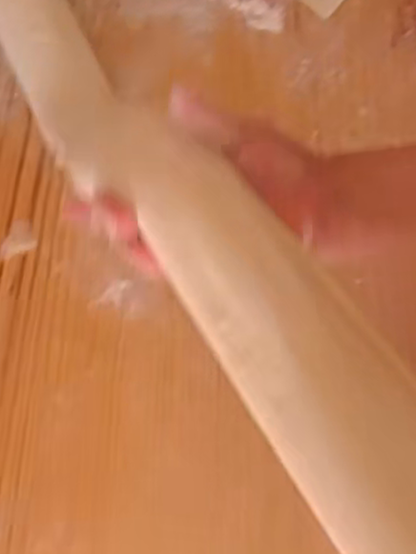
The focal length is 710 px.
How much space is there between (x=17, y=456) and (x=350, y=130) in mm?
363

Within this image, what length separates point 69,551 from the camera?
20.44 inches

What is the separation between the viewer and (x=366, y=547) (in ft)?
0.936

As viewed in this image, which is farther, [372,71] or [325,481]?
[372,71]

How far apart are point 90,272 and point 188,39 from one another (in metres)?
0.231

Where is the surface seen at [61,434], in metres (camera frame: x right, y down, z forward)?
(-0.100, 0.103, 0.537)

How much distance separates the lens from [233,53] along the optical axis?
628 millimetres

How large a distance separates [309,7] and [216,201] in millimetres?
361

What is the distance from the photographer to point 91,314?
562mm

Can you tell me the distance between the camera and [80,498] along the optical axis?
0.528 m

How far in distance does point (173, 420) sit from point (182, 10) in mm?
364

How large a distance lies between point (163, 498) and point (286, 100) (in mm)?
330

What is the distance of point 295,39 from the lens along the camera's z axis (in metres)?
0.638

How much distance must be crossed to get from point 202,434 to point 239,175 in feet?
0.753

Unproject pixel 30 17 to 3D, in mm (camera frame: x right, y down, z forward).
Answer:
(-156, -226, 600)

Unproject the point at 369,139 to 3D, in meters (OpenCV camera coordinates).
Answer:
(0.142, -0.121, 0.611)

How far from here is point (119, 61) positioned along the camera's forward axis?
61.3 cm

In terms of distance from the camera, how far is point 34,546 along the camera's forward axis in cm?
51.8

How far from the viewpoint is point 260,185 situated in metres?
0.388
